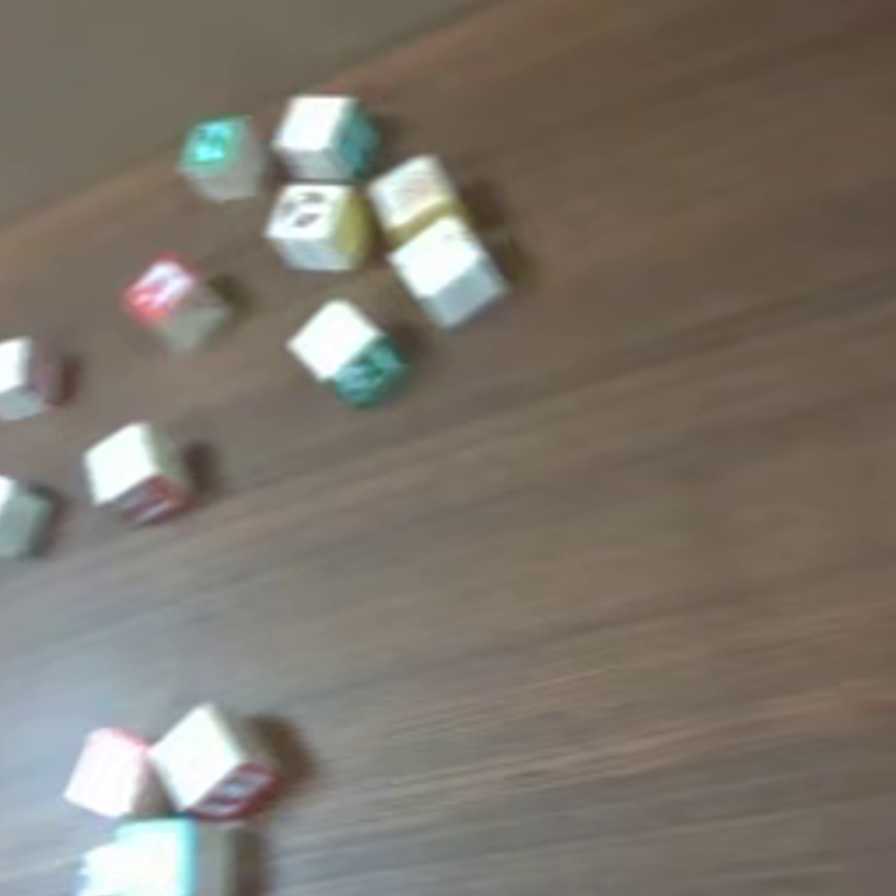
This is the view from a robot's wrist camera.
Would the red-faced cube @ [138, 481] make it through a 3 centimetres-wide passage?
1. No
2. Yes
1

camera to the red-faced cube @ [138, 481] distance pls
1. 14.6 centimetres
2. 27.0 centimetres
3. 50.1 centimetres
3

